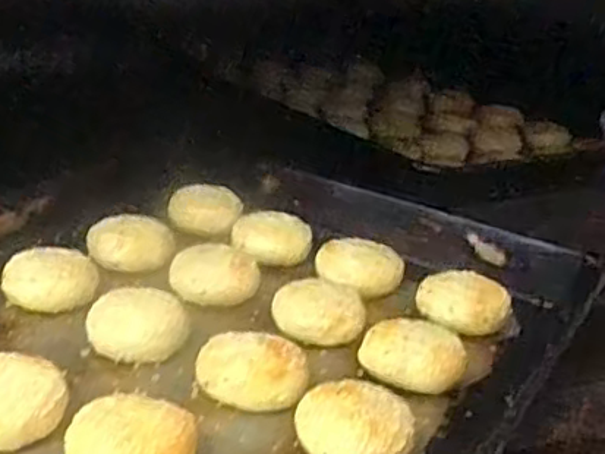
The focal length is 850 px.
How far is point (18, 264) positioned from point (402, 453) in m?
0.285

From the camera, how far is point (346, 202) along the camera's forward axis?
0.722 meters

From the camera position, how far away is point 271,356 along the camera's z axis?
0.479m

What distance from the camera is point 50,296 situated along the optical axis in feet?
1.805

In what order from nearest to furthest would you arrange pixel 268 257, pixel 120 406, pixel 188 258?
pixel 120 406
pixel 188 258
pixel 268 257

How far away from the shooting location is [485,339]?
576 millimetres

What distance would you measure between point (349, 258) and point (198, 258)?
0.118m

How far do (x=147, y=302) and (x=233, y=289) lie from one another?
0.260 ft

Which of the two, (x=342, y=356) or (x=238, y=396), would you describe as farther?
(x=342, y=356)

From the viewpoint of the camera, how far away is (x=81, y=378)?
1.626 feet

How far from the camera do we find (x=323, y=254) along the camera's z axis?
651 millimetres

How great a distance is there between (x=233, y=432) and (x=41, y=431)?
100 millimetres

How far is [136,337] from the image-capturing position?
20.27 inches

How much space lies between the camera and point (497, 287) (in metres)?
0.597

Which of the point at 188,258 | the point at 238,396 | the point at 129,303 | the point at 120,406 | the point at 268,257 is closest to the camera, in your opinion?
the point at 120,406

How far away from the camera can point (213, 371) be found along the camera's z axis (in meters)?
0.472

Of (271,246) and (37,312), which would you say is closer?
(37,312)

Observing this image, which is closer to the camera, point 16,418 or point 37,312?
point 16,418

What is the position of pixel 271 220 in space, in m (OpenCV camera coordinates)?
(-0.025, -0.005, 0.684)

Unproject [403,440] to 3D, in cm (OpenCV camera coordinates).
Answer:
(5.2, 10.9, 43.6)

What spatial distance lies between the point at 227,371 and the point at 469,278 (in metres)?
0.217

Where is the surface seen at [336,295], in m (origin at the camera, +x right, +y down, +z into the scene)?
(0.023, 0.046, 0.571)

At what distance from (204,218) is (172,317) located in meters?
0.179
